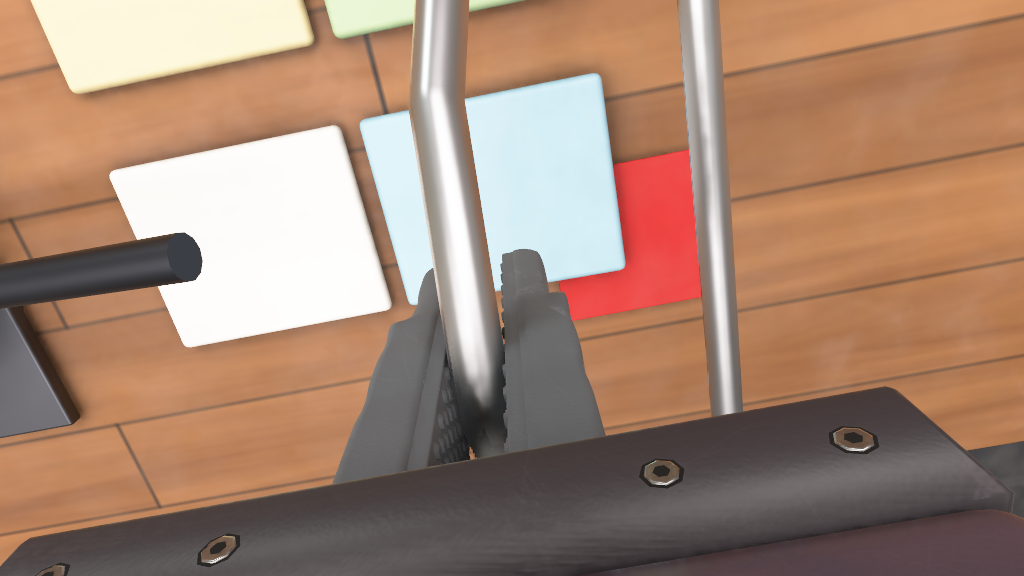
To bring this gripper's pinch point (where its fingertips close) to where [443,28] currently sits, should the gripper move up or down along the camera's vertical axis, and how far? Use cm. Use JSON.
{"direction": "up", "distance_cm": 5.5}

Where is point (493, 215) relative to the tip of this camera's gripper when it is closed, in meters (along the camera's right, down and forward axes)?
(-0.003, -0.042, 0.155)

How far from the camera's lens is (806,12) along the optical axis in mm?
316

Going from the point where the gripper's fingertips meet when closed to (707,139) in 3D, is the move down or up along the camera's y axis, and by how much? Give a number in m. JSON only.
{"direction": "up", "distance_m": 0.047}

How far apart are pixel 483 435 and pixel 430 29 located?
3.27 inches

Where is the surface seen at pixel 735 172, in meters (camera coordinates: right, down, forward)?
(0.126, -0.065, 0.346)

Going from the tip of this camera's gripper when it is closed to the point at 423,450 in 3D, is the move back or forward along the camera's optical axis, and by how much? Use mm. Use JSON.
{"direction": "back", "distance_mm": 87}

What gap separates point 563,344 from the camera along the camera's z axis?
12.0 cm

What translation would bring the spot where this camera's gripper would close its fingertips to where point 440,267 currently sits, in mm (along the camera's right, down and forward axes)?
(-7, -6, -62)

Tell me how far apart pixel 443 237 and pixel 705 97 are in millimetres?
105

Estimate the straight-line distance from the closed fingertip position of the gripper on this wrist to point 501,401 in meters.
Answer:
0.067

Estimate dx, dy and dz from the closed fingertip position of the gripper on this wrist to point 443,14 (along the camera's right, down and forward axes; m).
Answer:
(-0.007, -0.058, -0.060)

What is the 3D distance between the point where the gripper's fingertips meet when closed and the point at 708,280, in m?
0.077

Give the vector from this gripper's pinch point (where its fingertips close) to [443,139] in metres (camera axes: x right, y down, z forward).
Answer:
(-0.007, -0.031, -0.063)

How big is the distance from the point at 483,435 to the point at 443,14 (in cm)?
8.6

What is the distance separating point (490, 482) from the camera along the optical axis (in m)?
0.071

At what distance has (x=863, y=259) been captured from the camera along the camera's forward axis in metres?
0.368

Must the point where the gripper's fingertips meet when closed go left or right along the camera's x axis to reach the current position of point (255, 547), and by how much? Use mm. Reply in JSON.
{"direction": "left", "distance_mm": 22}

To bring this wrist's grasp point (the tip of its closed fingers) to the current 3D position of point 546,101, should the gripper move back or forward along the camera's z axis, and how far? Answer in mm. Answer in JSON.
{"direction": "forward", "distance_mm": 131}

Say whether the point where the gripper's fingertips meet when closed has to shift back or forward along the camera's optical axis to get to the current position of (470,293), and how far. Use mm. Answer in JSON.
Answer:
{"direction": "back", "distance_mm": 64}
